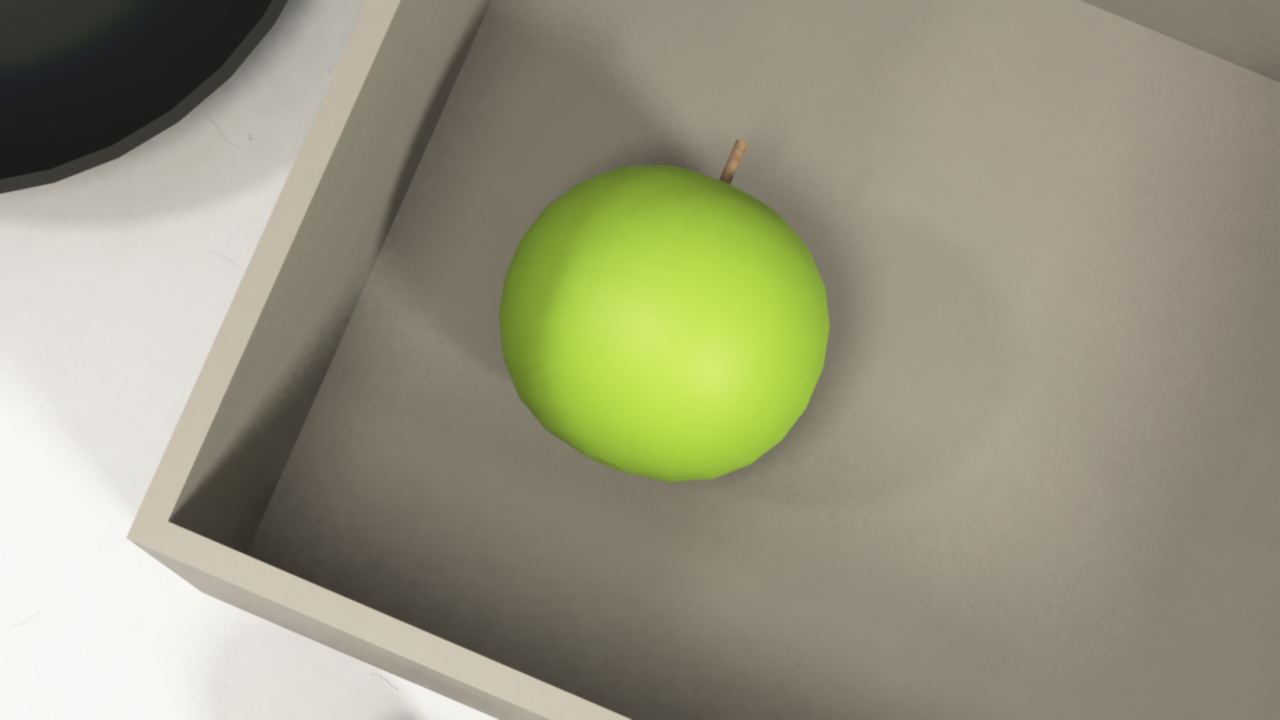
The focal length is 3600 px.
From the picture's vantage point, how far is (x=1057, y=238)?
0.783 m

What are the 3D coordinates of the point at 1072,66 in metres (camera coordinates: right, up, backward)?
(0.095, 0.064, -0.788)

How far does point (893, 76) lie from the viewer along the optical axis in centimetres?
78.8

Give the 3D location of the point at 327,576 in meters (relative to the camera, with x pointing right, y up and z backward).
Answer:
(-0.067, -0.046, -0.771)

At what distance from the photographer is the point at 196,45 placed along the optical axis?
771mm

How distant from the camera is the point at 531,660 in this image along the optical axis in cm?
76.9

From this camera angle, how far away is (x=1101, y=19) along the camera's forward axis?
79.0 centimetres

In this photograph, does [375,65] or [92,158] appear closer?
[375,65]

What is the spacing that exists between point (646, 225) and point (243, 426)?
9.0cm

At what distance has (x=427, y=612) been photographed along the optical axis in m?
0.770

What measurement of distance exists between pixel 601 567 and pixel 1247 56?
0.584 ft

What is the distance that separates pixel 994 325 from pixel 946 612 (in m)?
0.063

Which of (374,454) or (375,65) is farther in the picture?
(374,454)

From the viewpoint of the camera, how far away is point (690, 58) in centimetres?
78.8

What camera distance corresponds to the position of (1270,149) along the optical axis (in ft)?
2.579

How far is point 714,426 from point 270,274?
4.15 inches

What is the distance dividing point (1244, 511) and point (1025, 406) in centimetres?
5.2

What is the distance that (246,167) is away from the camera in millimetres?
788

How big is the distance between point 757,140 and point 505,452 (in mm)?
88

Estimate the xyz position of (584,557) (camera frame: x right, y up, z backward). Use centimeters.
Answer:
(-1.2, -4.2, -77.2)
